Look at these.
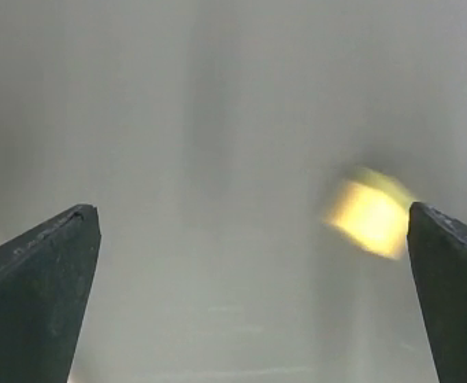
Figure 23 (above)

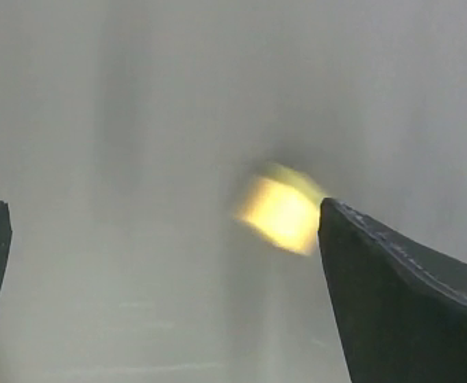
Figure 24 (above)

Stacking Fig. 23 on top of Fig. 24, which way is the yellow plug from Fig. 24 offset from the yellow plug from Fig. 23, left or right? Left
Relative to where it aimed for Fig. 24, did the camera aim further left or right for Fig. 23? Left
